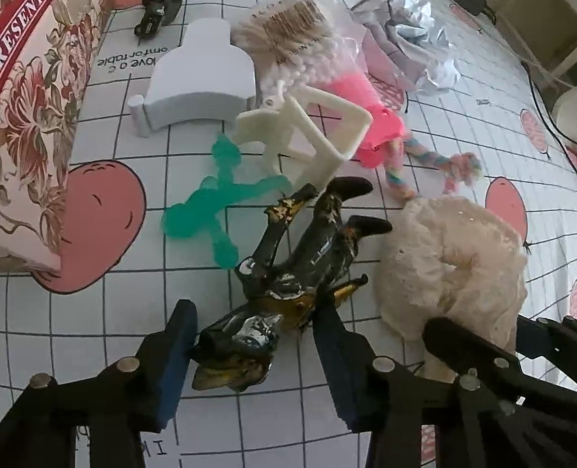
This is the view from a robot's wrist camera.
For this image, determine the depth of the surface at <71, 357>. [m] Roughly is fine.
0.11 meters

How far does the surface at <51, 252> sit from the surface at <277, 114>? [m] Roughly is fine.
0.12 meters

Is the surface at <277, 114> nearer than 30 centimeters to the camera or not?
yes

